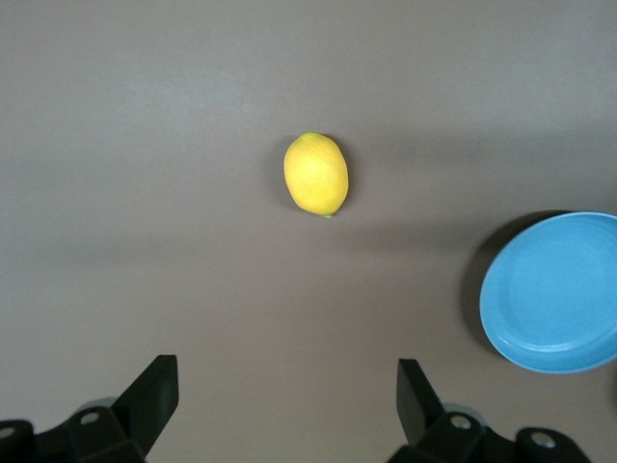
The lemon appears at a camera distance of 366 mm.
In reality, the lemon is 64 mm wide.
